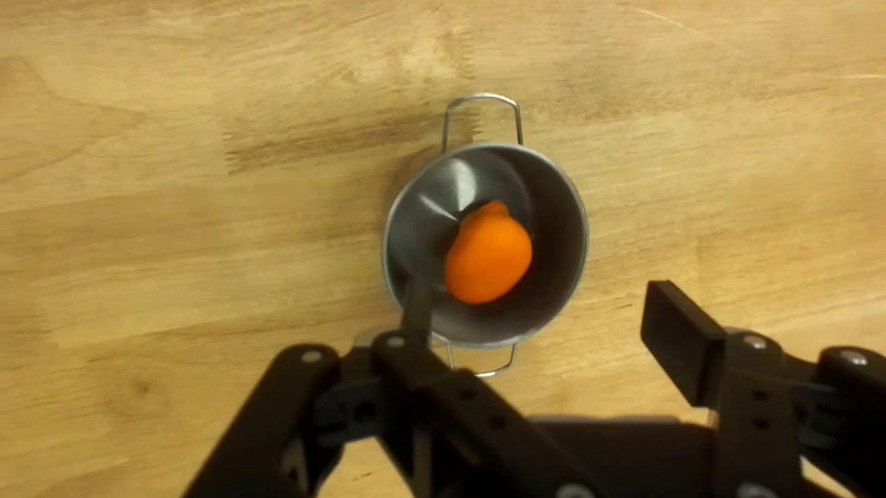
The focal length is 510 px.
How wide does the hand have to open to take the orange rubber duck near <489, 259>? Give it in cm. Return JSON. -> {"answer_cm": 5}
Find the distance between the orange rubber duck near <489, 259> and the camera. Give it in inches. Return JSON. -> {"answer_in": 10}
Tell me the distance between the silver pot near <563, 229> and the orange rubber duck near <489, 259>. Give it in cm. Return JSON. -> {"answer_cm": 4}
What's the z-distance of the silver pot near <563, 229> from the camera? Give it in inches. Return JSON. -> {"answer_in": 10}
